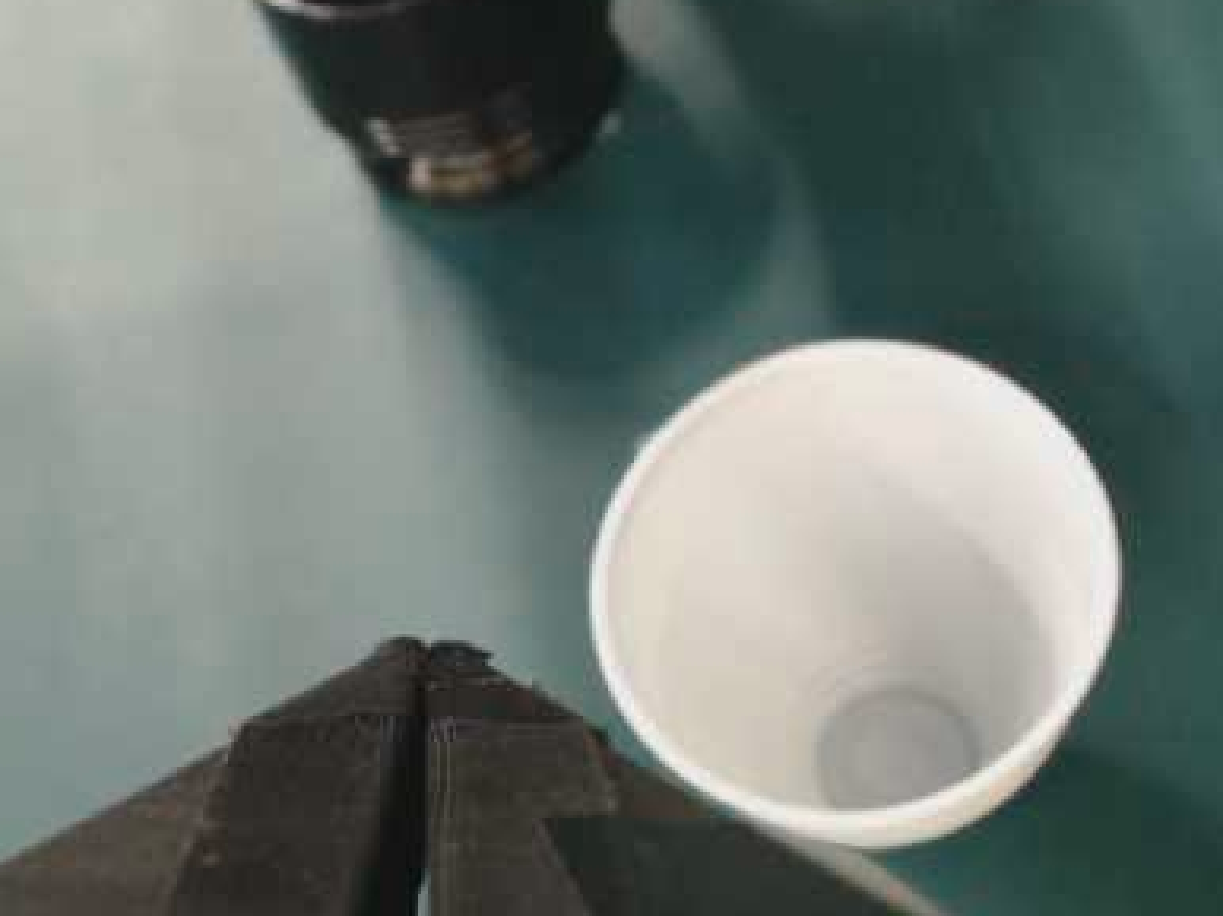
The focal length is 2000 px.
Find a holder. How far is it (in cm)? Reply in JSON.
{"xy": [426, 4], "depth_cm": 36.1}
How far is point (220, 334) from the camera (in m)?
0.44
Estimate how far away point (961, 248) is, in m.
0.39
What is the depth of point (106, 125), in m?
0.47
